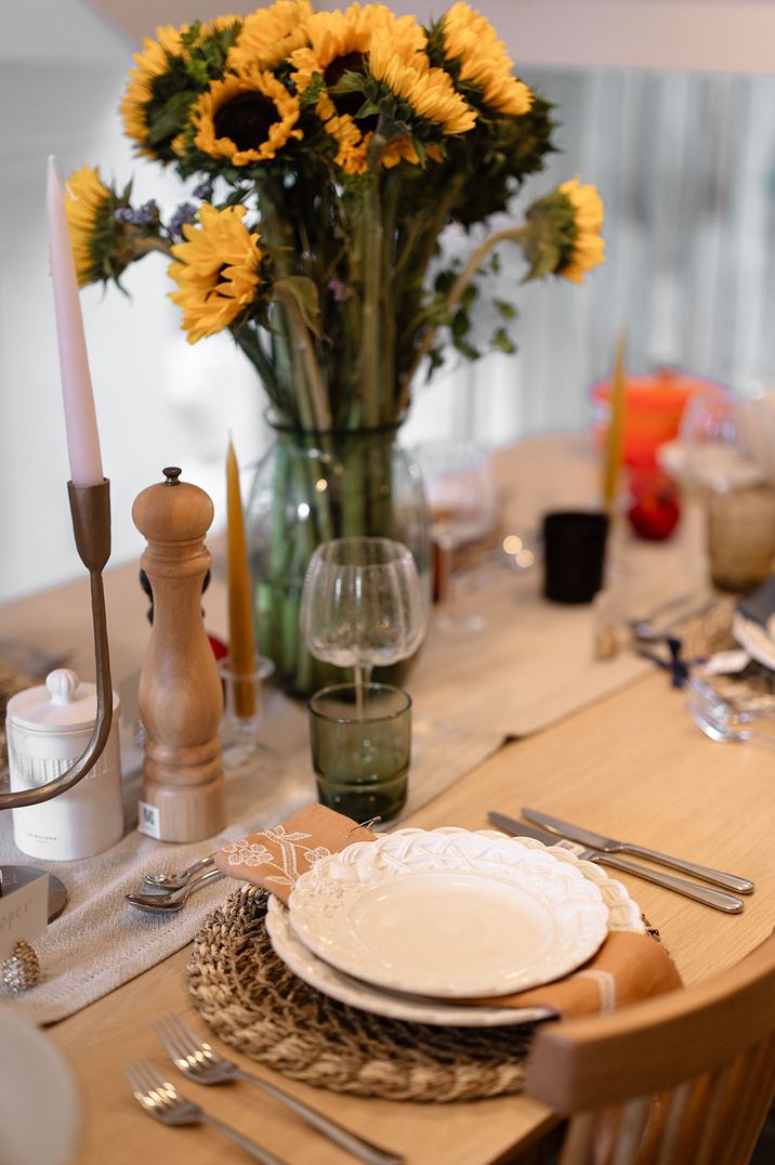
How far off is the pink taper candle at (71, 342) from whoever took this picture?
From where the picture was taken, the pink taper candle at (71, 342) is about 1.419m away.
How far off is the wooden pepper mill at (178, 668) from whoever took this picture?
From where the picture was taken, the wooden pepper mill at (178, 668) is about 1.566m away.
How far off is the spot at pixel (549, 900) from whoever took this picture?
From where the picture was taken, the spot at pixel (549, 900) is about 1.427m away.
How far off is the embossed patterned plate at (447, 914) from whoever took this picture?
From where the picture was taken, the embossed patterned plate at (447, 914) is about 1.416m away.
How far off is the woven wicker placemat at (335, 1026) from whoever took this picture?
From where the picture was taken, the woven wicker placemat at (335, 1026) is about 1.339m away.
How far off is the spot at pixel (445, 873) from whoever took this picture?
From where the picture was taken, the spot at pixel (445, 873) is about 1.466m away.
